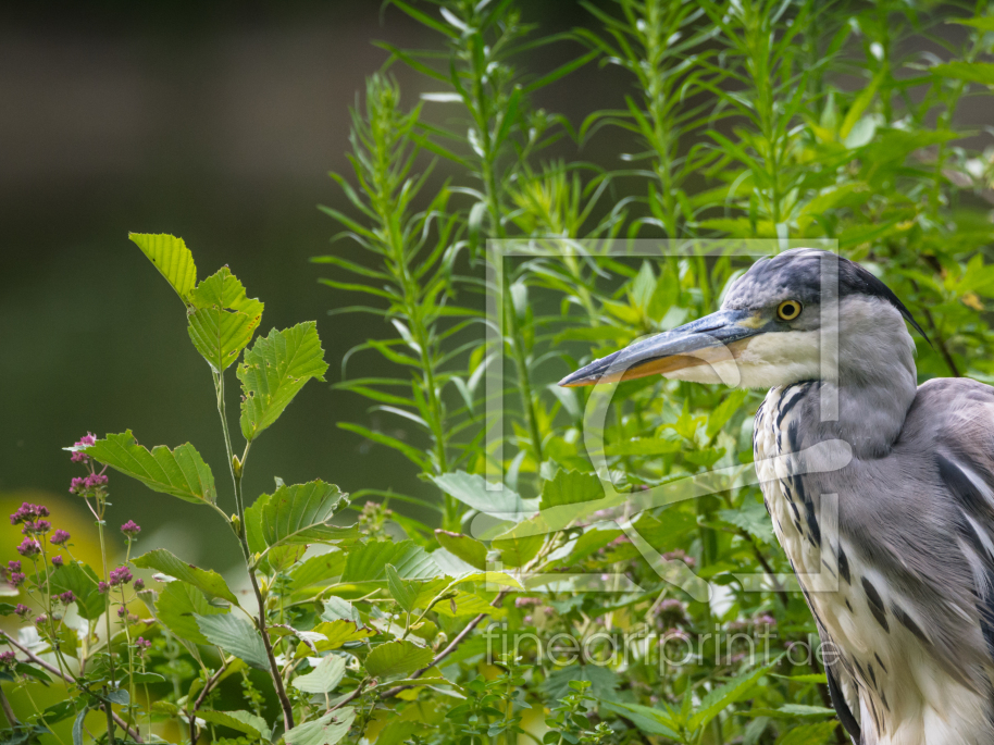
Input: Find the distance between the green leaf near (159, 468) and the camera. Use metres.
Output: Roughly 0.546 m
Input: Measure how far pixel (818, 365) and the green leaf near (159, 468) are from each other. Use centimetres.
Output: Roughly 38.4 cm
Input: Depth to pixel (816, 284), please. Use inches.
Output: Roughly 26.6 in
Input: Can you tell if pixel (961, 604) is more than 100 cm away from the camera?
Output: No
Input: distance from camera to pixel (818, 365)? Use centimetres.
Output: Roughly 68.6 cm
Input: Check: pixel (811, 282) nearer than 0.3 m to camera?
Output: No
